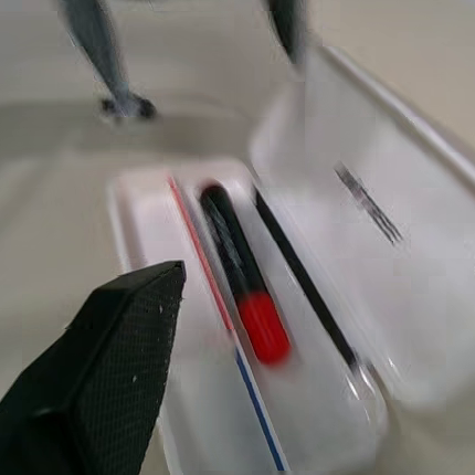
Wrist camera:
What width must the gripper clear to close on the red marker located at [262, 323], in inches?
That'd be about 0.7 in.
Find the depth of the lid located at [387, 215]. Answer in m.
I'd say 0.203 m.
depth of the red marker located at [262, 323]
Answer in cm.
About 20.8 cm from the camera.
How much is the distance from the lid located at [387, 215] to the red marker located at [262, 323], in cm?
Approximately 7.7 cm.
